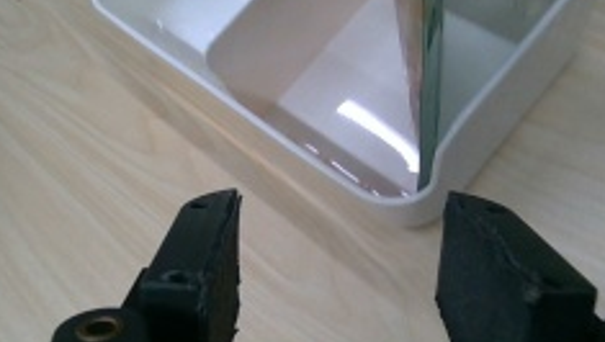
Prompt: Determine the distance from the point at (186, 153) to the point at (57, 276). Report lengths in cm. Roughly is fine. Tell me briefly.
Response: Somewhere around 10 cm.

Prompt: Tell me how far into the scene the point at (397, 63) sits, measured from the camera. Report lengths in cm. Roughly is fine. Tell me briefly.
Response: I'd say 29 cm.

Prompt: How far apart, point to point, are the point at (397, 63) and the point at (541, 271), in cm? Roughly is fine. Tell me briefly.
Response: Around 22 cm, point to point.

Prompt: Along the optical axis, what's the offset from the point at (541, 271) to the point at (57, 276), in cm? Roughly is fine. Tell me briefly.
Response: 22 cm farther.

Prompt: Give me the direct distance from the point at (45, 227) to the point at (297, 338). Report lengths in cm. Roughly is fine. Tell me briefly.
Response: approx 16 cm

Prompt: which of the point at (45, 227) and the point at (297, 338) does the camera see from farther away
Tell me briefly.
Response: The point at (45, 227), it's more distant.

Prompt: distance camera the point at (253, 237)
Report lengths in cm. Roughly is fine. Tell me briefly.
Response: Looks like 27 cm.

